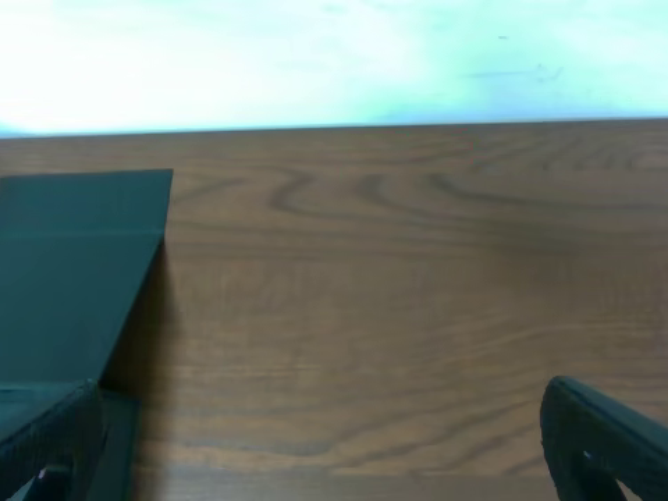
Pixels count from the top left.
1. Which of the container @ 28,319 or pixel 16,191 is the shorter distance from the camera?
The container @ 28,319 is closer.
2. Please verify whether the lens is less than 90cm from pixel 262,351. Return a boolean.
true
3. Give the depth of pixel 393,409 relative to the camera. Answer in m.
0.388m.
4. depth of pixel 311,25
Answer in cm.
Maybe 41.0cm.
